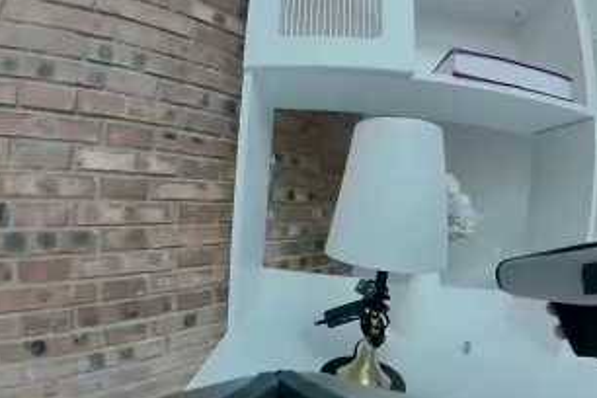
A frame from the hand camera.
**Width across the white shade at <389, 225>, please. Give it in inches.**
4.8 inches.

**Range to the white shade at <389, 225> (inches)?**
12.0 inches.

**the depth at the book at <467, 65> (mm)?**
420 millimetres.

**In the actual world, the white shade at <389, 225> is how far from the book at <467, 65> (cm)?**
36.6 centimetres.

